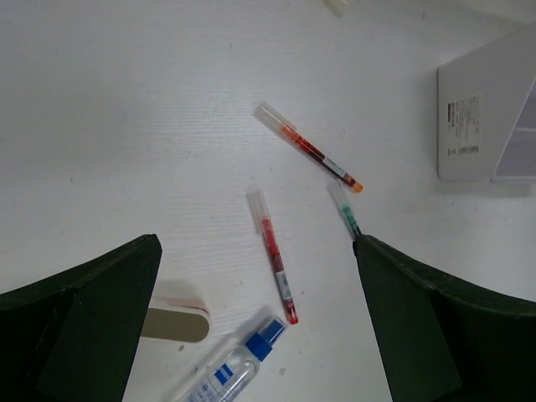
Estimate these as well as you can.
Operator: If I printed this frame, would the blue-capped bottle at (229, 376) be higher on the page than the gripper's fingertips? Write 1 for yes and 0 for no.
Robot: 0
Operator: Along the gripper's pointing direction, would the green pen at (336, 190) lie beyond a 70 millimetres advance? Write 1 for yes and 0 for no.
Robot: 1
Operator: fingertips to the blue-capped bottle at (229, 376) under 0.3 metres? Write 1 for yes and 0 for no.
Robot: 1
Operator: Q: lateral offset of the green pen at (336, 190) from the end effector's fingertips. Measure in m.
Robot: right by 0.077 metres
